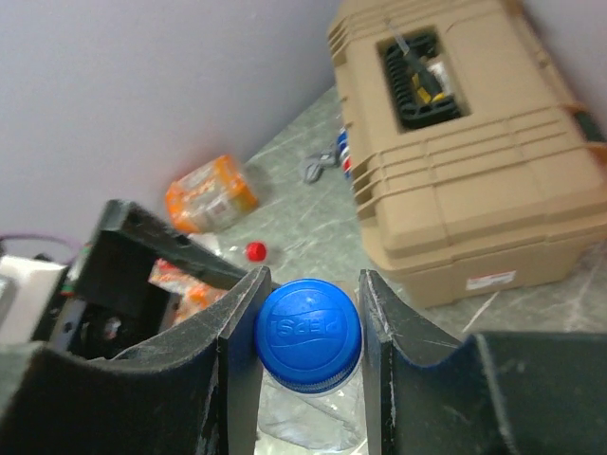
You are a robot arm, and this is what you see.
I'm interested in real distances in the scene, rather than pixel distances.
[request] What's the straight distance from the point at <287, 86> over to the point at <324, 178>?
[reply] 217 millimeters
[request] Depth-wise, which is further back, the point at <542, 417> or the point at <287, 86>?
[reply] The point at <287, 86>
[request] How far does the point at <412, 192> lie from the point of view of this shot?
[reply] 392 millimeters
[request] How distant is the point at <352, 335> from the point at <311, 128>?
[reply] 720 millimeters
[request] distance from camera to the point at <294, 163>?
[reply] 765 millimeters
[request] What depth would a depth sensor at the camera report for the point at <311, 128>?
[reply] 795 millimeters
